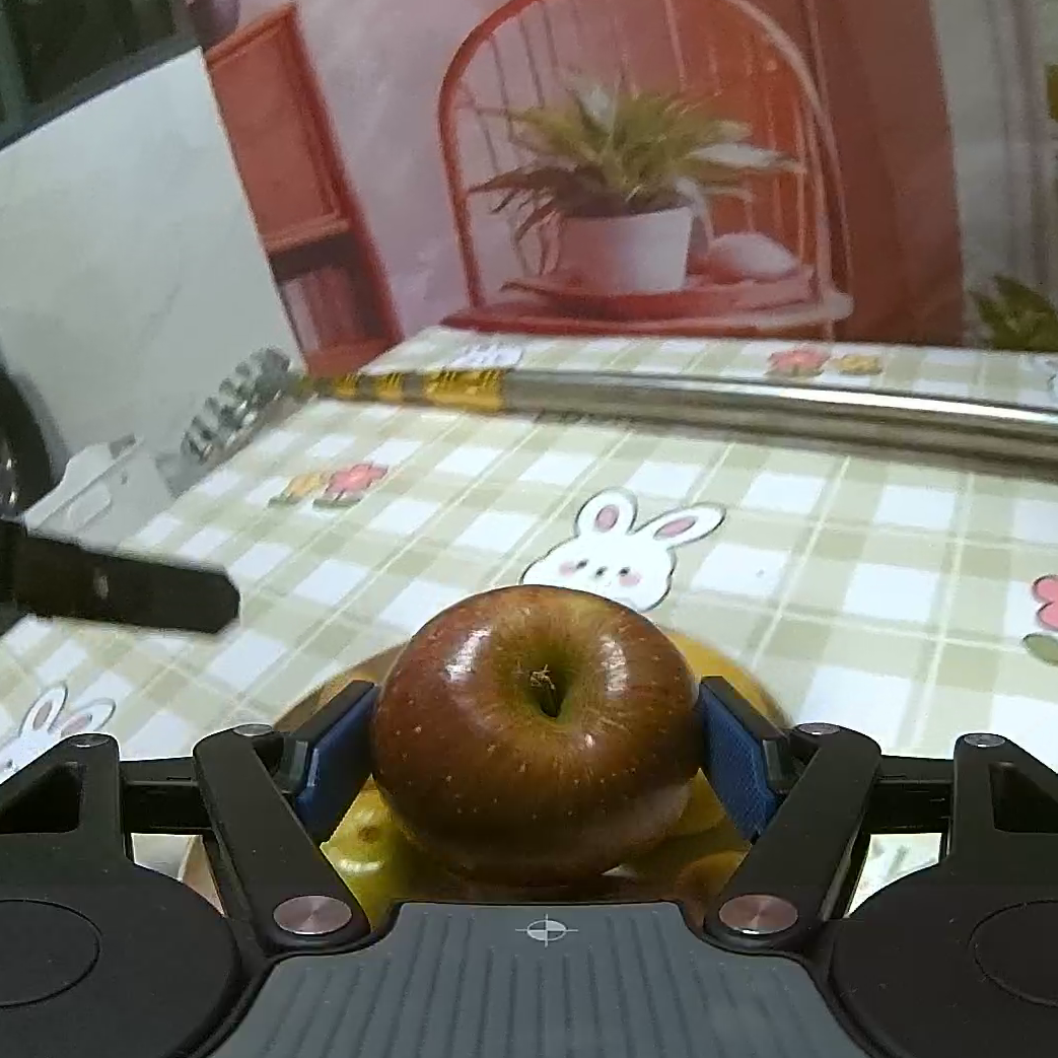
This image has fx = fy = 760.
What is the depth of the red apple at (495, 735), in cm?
12.7
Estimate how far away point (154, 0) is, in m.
1.20
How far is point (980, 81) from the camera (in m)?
0.48
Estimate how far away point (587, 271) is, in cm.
77.5
